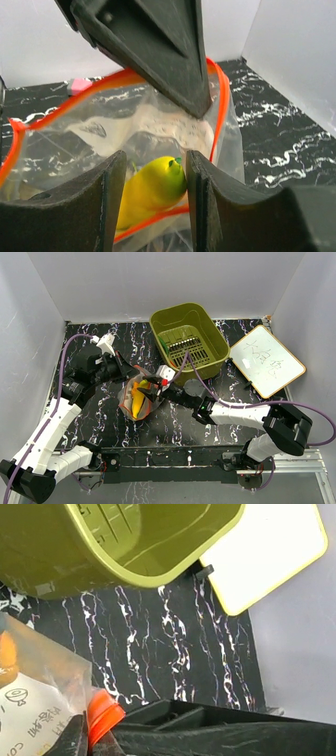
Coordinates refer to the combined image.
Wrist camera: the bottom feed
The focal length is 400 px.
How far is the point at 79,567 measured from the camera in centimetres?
31.2

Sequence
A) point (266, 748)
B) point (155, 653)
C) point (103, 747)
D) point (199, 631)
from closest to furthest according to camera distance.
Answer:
point (103, 747), point (266, 748), point (155, 653), point (199, 631)

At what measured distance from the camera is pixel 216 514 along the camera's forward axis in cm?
47.1

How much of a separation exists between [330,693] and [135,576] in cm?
59.8

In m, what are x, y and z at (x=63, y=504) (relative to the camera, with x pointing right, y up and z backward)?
(-0.071, 0.085, -0.271)

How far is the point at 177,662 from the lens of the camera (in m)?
0.621

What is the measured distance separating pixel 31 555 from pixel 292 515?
1.599 feet

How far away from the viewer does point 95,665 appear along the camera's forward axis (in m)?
0.490

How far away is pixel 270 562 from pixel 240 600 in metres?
0.077

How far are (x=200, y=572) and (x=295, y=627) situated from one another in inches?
10.35

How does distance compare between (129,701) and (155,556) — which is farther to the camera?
(129,701)

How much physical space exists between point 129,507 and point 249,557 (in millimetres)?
234

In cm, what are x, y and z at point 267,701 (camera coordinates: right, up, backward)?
(20.1, -14.9, -87.0)

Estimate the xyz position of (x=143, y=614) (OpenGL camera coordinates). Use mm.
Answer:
(-36, 21, -574)

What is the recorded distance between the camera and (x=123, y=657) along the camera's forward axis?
0.530 metres

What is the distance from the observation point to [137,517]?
548 mm

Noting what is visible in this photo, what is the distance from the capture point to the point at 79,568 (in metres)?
0.314

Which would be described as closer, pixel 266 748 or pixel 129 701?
pixel 266 748

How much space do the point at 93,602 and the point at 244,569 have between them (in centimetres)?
28.9

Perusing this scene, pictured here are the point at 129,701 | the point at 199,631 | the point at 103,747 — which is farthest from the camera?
the point at 199,631

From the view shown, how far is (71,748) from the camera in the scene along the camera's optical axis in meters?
0.102

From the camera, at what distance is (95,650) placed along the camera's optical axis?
1.618ft
